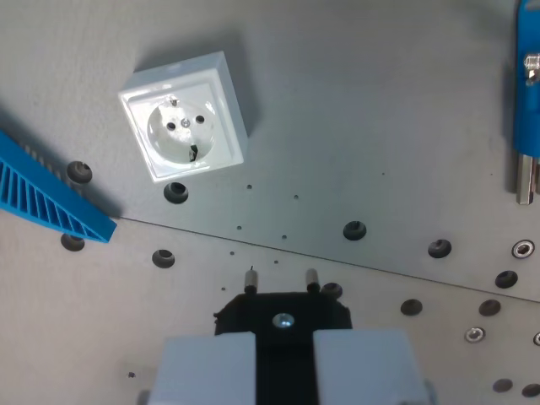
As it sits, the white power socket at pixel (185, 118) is 51 mm tall.
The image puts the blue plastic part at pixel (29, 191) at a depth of 350 mm.
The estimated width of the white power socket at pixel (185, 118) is 69 mm.
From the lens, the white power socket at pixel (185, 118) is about 320 mm away.
